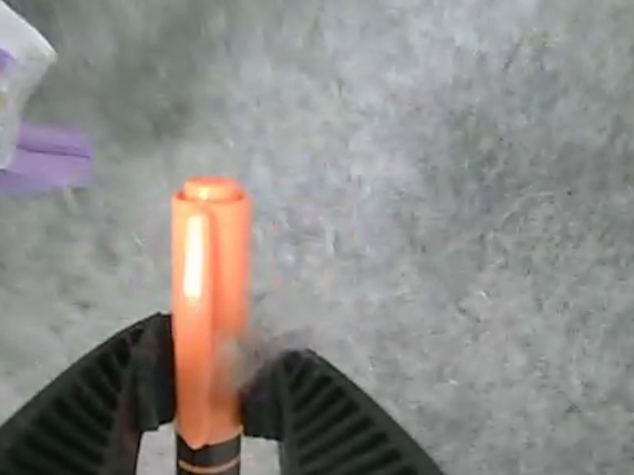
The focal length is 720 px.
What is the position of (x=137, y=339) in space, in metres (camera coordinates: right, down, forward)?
(-0.031, 0.017, 0.121)

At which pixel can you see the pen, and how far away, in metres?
[211,292], 0.113 metres

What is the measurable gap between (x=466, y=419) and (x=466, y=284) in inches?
2.00

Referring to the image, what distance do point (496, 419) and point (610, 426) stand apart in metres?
0.044

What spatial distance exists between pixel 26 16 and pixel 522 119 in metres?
0.170

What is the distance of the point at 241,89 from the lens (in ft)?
0.792

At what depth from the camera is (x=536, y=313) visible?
270 millimetres

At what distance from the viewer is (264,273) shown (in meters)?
0.253

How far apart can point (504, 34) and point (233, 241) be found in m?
0.173

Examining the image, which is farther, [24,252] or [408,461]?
[24,252]

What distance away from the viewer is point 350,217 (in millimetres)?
254

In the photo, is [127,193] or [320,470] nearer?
[320,470]

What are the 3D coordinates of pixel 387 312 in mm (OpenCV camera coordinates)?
(25, 27, 262)

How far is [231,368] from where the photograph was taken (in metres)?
0.118

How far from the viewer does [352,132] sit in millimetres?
249

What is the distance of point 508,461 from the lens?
0.278 meters

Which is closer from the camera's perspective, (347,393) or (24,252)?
(347,393)

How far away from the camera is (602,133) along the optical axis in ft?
0.861
